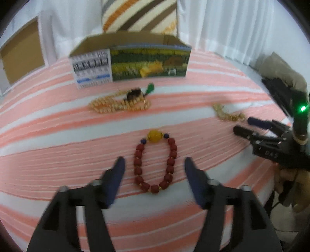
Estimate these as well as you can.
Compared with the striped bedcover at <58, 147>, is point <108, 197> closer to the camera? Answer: yes
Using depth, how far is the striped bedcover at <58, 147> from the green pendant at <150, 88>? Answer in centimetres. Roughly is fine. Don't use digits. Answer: twenty centimetres
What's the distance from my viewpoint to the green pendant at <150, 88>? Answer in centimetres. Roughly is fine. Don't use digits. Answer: twenty-three centimetres
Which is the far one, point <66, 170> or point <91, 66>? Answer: point <91, 66>
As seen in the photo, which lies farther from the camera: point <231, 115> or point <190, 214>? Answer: point <231, 115>
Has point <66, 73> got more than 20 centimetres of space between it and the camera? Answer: yes
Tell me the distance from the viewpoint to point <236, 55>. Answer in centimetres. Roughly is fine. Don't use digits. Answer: sixty-nine centimetres
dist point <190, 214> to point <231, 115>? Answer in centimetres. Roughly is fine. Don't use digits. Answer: twenty-one centimetres
